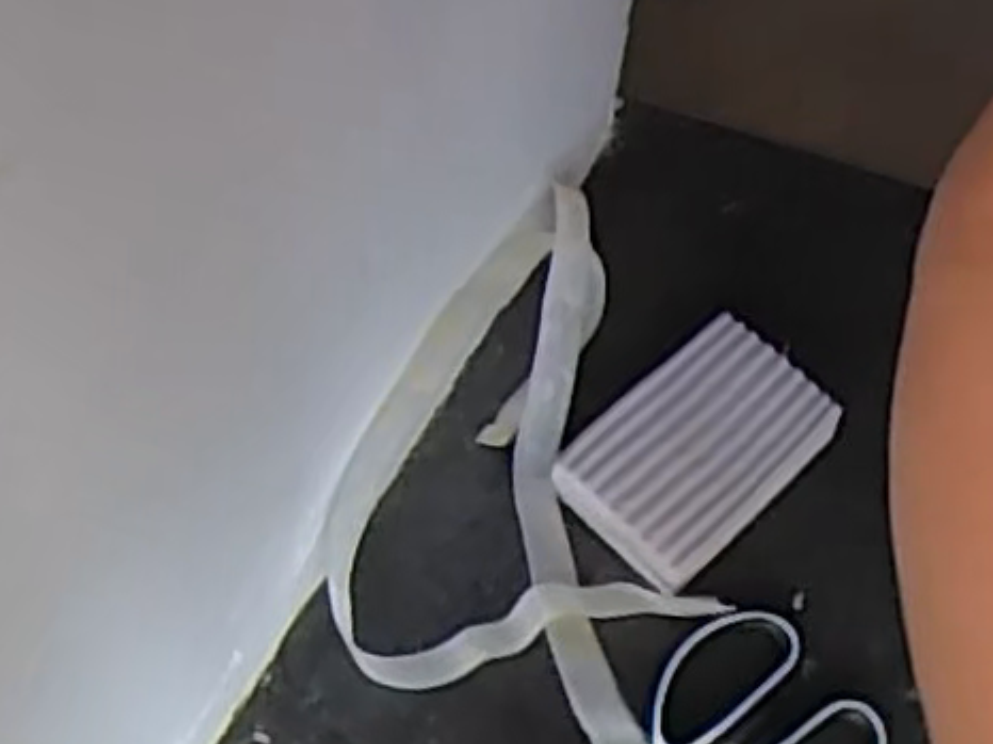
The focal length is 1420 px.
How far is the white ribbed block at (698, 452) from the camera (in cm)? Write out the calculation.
Endpoints: (602, 540), (788, 356)
Actual span ≈ 11.0 cm
Span in the image = √((788 - 602)² + (540 - 356)²) = 262 px
Depth = focal length · actual span / span in the image = 1420 · 11.0 / 262 = 59.6 cm
